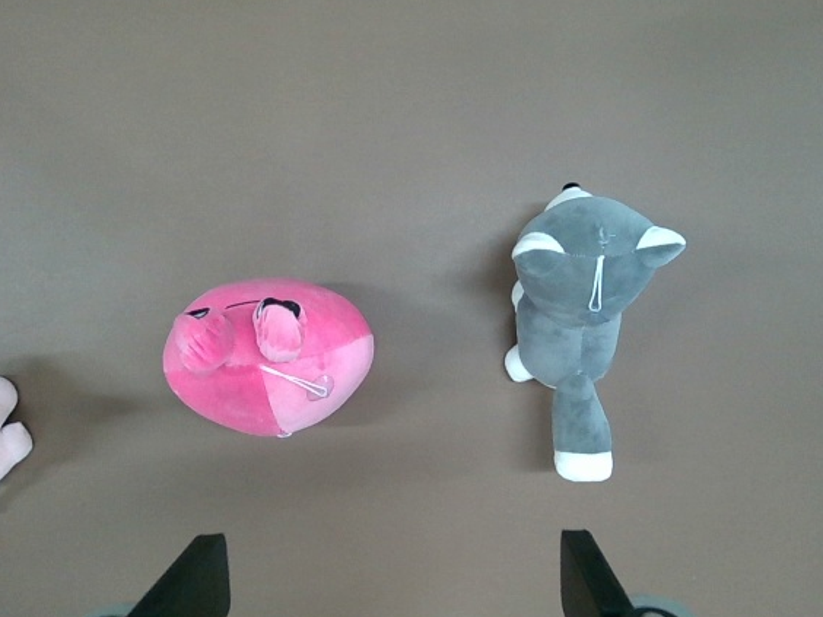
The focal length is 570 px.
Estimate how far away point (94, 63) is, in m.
0.582
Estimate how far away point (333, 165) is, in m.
0.596
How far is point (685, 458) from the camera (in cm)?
62.8
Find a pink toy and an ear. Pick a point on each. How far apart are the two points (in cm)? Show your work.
Pink toy: pixel (269, 355), depth: about 43.2 cm
Ear: pixel (660, 245), depth: about 45.0 cm
Offset in the image plane: about 31.9 cm
Depth offset = 45.0 - 43.2 = 1.8 cm
Straight-line distance = sqrt(offset in the image plane^2 + depth offset^2) = sqrt(31.9^2 + 1.8^2) = 32.0 cm
